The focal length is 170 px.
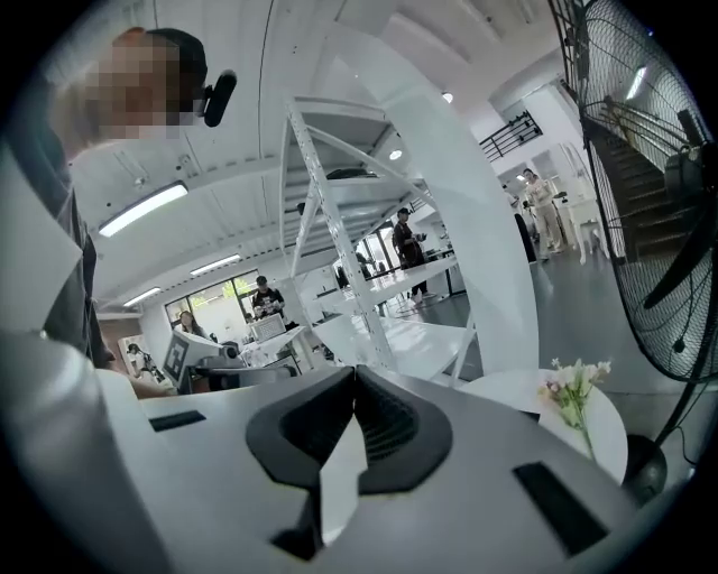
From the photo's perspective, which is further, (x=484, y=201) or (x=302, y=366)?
(x=302, y=366)

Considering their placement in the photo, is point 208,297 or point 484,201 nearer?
point 484,201

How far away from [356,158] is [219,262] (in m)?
3.952

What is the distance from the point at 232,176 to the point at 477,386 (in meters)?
2.720

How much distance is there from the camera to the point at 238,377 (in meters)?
0.151

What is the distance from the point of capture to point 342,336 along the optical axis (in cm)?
163.2

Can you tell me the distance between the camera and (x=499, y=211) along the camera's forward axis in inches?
18.77

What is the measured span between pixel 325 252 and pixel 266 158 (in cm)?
154.5

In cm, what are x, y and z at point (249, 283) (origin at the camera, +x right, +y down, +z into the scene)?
(-291.2, -6.4, 405.2)

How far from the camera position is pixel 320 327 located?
231.6 cm

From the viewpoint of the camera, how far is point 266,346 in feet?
5.974

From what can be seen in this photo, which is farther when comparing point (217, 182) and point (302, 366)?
point (302, 366)

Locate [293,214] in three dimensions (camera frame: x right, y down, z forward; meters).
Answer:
(-0.606, -0.656, 1.441)

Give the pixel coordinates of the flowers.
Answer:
[576,386]

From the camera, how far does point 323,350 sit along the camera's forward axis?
2266mm

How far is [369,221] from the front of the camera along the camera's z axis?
117.9cm

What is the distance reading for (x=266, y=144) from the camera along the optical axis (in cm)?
147.6

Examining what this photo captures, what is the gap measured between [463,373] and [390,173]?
1315 mm
